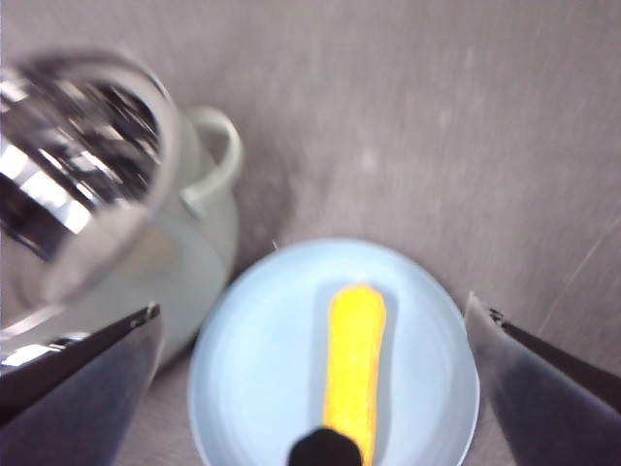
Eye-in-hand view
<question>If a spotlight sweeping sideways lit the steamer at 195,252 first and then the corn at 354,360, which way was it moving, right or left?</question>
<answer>right</answer>
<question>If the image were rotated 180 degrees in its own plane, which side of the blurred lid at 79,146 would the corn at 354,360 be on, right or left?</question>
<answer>left</answer>
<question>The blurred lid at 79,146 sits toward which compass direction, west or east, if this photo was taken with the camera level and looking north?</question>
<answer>west</answer>
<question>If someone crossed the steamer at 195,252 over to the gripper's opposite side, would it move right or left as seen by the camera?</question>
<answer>right</answer>
